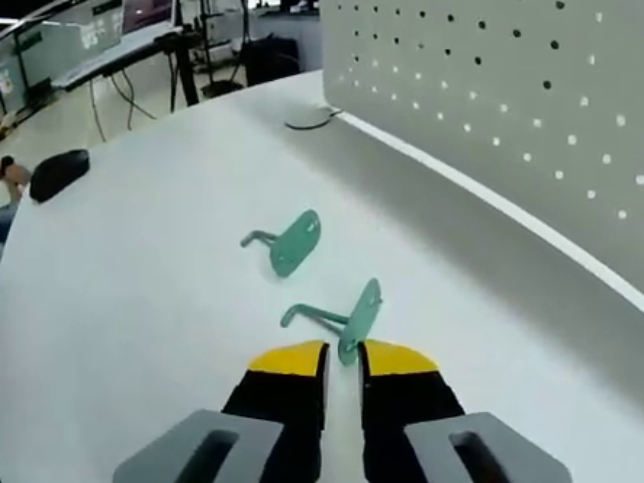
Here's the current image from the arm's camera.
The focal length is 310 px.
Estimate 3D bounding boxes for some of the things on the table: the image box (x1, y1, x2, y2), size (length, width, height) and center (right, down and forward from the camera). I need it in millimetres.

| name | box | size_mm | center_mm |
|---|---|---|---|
| green metal hook | [241, 210, 321, 277] | [51, 32, 23] | [-29, 2, 178] |

